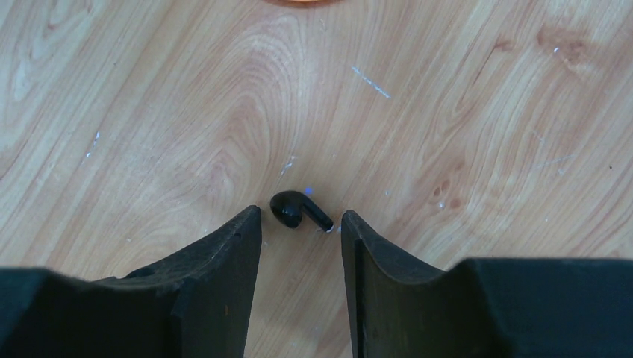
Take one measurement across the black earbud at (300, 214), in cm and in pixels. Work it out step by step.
Physical size ~ 1.6 cm
Opposite edges: (290, 227), (312, 200)
Apparent size = sqrt((312 - 290)**2 + (227 - 200)**2) = 35 px
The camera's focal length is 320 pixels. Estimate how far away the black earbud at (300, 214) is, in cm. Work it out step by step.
Distance = focal length * physical size / apparent size = 320 * 1.6 / 35 = 14.6 cm
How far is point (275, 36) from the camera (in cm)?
14.3
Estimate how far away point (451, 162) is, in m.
0.155
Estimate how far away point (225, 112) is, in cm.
14.6
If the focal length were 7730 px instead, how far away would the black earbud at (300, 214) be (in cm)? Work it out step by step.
Distance = focal length * physical size / apparent size = 7730 * 1.6 / 35 = 353.4 cm
